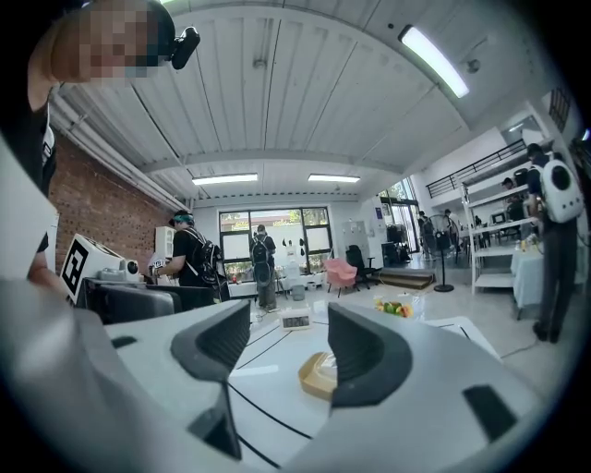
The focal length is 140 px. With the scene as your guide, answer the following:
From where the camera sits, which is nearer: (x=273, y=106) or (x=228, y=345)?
(x=228, y=345)

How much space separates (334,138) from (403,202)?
142.13 inches

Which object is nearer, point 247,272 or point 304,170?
point 304,170

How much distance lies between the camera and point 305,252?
12.693 ft

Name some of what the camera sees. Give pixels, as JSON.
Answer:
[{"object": "tray", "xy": [316, 374]}]

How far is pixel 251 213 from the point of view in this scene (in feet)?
12.472

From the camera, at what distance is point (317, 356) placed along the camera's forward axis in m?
0.289

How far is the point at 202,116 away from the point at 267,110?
0.835 meters

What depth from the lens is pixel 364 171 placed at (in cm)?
293.8

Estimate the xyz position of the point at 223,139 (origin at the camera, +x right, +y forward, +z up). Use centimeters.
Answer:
(-101.5, 175.0, 147.2)

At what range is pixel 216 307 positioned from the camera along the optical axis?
0.249 ft

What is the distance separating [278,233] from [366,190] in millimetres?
2986

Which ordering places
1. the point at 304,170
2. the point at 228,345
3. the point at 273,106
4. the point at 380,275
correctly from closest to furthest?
the point at 228,345
the point at 273,106
the point at 304,170
the point at 380,275

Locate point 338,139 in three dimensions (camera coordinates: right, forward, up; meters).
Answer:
(0.801, 1.980, 1.611)

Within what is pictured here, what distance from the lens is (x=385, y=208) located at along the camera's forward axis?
4.063 m

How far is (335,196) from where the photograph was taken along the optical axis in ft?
13.816

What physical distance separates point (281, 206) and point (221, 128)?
2.556m

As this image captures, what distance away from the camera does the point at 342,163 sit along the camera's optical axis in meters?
2.452
